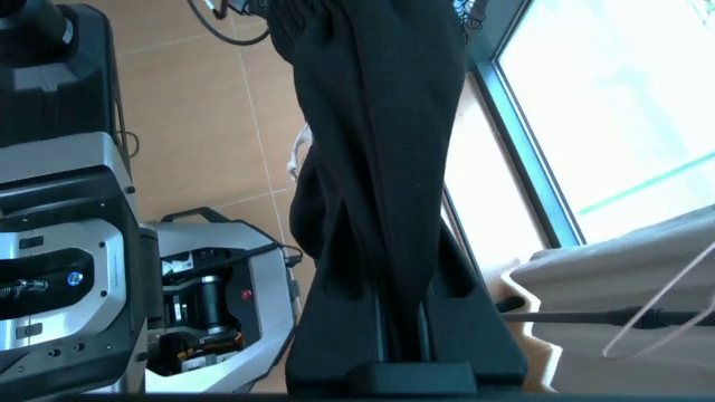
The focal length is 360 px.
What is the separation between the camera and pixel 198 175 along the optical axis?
137.0 cm

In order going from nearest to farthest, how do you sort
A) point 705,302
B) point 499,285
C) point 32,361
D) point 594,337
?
point 32,361 < point 705,302 < point 594,337 < point 499,285

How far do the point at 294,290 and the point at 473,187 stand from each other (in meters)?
0.795

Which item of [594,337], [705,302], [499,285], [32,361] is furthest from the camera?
[499,285]

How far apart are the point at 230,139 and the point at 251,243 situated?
55.7 centimetres

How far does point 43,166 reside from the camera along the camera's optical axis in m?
0.445

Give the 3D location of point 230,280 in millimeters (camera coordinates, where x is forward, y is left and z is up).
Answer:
(1027, 351, -230)

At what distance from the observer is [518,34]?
1.428 metres

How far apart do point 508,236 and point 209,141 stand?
47.87 inches

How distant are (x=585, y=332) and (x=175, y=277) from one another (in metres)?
1.189

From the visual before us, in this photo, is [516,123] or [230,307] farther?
[516,123]

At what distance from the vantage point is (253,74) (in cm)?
151.7

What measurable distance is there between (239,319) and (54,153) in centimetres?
68.1

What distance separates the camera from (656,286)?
2.395ft

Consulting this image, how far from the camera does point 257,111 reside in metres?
1.465

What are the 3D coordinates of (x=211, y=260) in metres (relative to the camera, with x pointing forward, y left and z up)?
(1.043, 0.412, -0.175)

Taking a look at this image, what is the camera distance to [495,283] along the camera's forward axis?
4.278 ft

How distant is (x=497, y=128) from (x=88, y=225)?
1.436 meters

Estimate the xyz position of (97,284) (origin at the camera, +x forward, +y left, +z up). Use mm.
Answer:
(420, 302, -99)

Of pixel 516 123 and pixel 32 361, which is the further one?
pixel 516 123

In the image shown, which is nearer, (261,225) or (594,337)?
(594,337)

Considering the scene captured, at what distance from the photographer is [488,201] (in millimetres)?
1392

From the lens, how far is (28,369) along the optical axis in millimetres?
395
